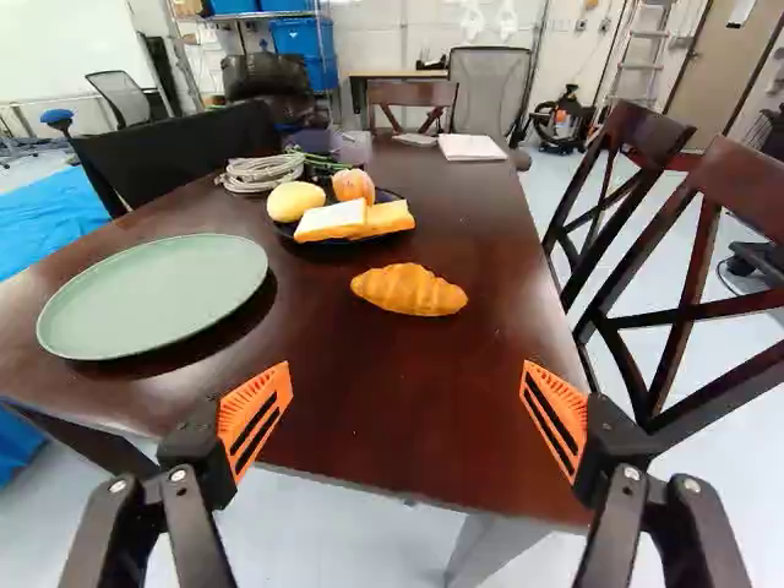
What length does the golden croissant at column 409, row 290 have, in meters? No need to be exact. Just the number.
0.14

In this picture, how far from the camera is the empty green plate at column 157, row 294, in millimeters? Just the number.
354

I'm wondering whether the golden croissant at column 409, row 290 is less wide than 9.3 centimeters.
yes

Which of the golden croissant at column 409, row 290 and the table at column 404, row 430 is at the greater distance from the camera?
golden croissant

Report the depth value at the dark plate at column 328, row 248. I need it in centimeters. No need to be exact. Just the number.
46

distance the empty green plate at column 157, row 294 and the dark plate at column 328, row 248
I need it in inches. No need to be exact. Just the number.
9

